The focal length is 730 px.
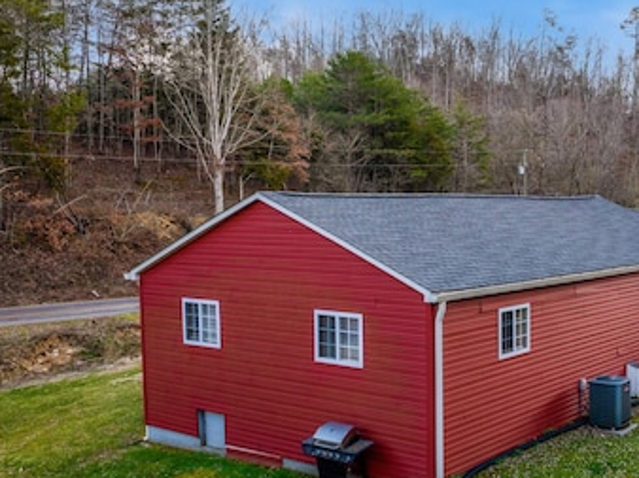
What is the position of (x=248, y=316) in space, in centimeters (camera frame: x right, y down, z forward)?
(-133, 152, 1438)

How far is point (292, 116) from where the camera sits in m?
44.6

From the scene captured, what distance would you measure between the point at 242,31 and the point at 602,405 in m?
32.2

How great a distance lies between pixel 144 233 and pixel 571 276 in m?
29.1

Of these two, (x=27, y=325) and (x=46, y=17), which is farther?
(x=46, y=17)

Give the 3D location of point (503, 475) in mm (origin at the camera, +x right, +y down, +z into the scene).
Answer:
(3112, 4011, 11781)

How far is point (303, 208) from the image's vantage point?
1367 cm

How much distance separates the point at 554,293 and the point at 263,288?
567 centimetres

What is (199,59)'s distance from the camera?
3913cm

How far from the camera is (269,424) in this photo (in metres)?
14.0

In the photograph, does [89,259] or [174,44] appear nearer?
[89,259]

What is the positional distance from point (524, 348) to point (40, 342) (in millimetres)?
17606

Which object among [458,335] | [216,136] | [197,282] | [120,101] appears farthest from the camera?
[120,101]

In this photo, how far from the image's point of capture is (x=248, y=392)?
1442cm

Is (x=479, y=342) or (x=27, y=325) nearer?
(x=479, y=342)

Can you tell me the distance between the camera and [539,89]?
76.7m

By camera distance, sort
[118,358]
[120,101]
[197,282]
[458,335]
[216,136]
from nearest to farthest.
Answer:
[458,335], [197,282], [118,358], [216,136], [120,101]

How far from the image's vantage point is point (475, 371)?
1206cm

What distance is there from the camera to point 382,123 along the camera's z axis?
45379mm

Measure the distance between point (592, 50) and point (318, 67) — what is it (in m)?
30.0

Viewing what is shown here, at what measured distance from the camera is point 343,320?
12.8m

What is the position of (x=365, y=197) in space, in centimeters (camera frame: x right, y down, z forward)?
(104, -89, 1589)

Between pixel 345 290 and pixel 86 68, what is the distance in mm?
41800
